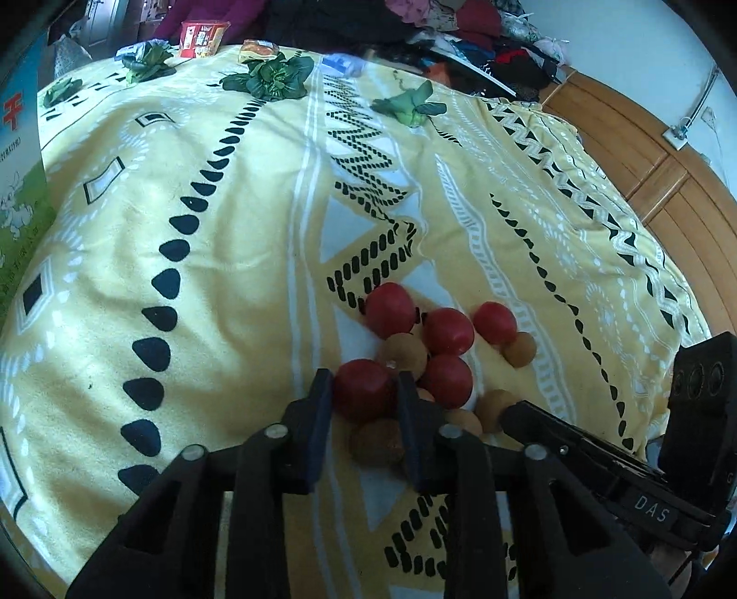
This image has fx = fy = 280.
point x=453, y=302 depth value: 17.3cm
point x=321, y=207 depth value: 17.0cm
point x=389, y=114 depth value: 39.7cm
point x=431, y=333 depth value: 14.8cm
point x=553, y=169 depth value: 51.6cm
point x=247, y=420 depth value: 10.0cm
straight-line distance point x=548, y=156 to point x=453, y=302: 67.3cm
